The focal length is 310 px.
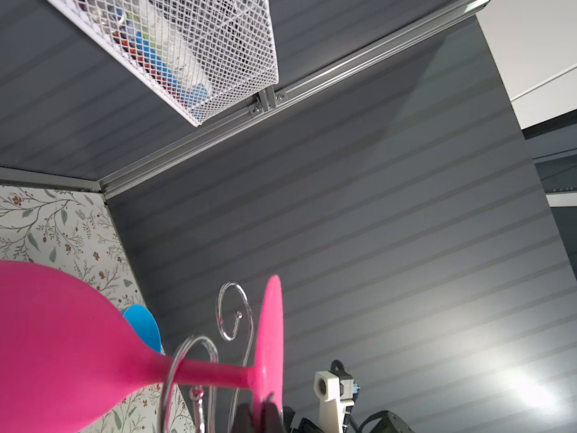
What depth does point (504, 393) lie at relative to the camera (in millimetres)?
761

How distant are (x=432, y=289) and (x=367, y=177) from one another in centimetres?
28.6

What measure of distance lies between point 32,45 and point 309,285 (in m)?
0.646

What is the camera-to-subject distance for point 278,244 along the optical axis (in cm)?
77.4

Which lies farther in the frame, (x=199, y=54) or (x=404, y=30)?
(x=404, y=30)

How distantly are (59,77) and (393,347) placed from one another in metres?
0.810

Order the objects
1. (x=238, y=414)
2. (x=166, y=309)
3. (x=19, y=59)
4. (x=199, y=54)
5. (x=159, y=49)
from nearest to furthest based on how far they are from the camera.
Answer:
(x=238, y=414) → (x=159, y=49) → (x=199, y=54) → (x=19, y=59) → (x=166, y=309)

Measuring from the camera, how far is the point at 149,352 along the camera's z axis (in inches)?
4.81

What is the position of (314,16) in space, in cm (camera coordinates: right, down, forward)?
(3.7, -29.4, 52.9)

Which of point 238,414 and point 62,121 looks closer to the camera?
point 238,414

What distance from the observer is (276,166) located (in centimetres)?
77.5

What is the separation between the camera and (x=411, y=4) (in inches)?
25.76

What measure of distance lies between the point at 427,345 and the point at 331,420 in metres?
0.442

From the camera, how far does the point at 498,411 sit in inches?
30.00

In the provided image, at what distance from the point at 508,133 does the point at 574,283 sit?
34.2cm

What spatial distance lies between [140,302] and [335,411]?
1.639ft

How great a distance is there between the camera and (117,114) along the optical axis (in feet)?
1.717

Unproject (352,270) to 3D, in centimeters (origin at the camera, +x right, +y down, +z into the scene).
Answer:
(15.0, 12.4, 76.9)

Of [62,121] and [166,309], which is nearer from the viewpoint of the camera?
[62,121]

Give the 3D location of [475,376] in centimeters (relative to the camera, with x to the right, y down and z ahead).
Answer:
(43.2, 35.4, 76.2)

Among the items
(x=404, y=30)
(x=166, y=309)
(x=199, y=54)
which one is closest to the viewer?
(x=199, y=54)

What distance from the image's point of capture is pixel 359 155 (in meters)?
0.768

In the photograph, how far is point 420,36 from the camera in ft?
2.458
